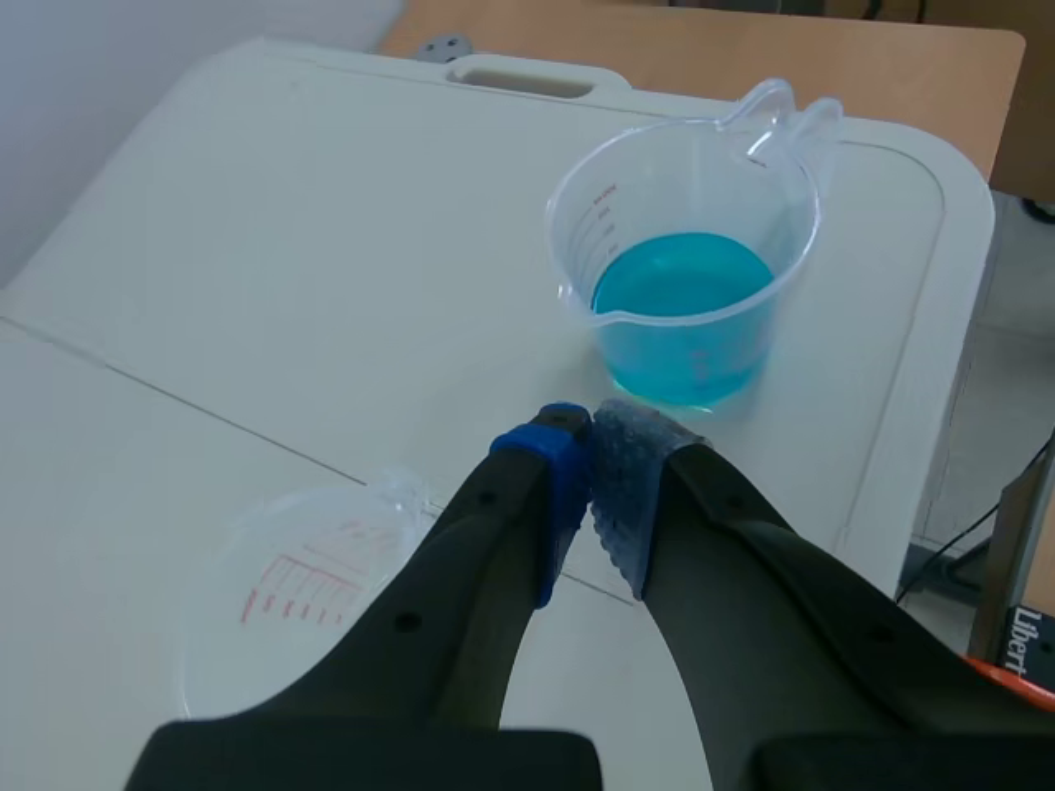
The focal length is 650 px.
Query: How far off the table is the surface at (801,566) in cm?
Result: 18.3
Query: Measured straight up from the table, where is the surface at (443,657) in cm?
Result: 20.0
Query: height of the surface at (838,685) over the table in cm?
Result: 19.0
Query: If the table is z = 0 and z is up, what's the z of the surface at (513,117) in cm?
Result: 0.0
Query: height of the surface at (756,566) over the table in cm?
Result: 18.2
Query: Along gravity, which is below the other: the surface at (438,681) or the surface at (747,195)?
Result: surface at (747,195)
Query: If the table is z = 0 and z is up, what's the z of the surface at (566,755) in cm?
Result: 21.3
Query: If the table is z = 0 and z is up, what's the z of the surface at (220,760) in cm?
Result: 22.0
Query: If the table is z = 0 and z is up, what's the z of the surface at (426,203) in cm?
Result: 0.0
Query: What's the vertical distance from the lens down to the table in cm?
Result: 26.5
